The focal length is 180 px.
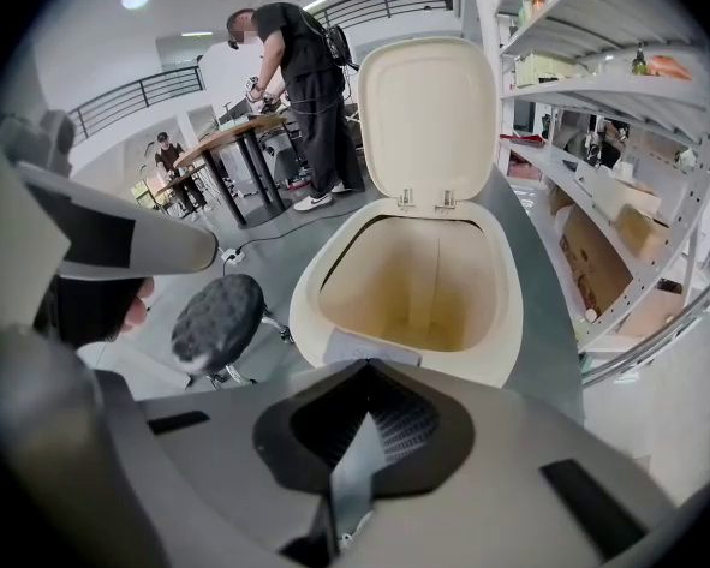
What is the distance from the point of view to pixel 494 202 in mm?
894

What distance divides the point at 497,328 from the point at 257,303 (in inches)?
20.24

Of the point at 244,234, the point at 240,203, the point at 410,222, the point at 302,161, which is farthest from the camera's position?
the point at 240,203

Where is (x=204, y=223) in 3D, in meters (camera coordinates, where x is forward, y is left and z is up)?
(2.099, 2.118, 0.803)

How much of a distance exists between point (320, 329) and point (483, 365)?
0.131m

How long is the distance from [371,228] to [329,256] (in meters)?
0.104

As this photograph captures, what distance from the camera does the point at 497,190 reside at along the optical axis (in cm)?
98.3

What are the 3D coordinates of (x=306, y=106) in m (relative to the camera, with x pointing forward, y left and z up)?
(0.800, 0.309, 1.053)

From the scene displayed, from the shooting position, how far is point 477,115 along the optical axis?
0.149 meters

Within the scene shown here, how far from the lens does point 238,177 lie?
83.59 inches

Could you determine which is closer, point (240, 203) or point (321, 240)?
point (321, 240)

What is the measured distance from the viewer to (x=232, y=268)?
104.2 cm

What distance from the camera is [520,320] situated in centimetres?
11.5

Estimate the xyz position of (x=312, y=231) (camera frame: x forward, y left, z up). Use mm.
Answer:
(1098, 265, 327)

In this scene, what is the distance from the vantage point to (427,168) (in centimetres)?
22.9

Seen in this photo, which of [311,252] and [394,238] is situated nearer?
[394,238]

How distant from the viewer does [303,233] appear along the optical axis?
43.59 inches

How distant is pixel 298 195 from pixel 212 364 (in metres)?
1.744

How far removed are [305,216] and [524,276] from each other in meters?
1.339

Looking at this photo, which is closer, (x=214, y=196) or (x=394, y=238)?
(x=394, y=238)

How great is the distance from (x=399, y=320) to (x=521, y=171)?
221.6 centimetres

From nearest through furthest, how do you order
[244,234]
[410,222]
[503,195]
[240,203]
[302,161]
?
[410,222], [503,195], [244,234], [302,161], [240,203]

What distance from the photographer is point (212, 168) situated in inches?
42.54
